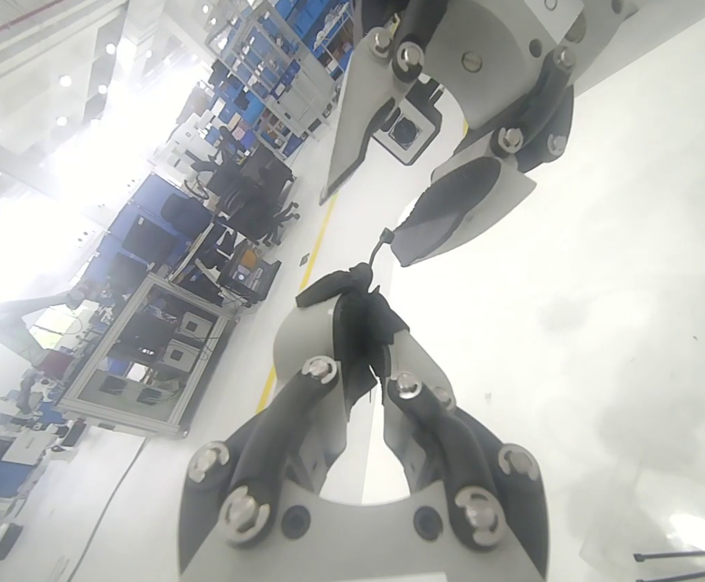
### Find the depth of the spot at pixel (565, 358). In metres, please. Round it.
0.31

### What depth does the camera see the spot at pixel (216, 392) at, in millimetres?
2759

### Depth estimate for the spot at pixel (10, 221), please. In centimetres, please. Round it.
570

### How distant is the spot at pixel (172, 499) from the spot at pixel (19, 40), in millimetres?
8319

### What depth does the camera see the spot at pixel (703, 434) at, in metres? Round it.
0.22

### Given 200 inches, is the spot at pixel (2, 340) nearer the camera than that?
Yes

